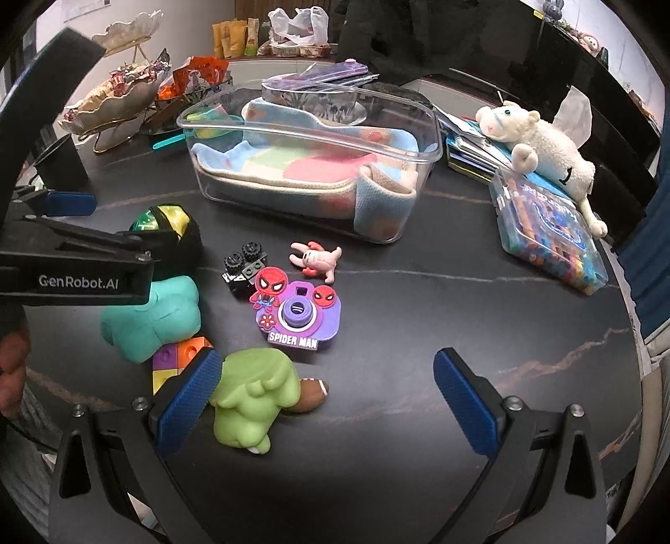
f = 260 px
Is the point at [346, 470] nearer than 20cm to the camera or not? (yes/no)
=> yes
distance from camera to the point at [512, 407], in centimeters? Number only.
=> 6.1
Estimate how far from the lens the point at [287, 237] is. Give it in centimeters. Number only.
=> 22.4
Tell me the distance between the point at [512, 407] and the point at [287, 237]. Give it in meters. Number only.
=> 0.205
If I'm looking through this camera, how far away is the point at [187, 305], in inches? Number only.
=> 5.4
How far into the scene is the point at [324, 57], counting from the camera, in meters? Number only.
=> 1.002
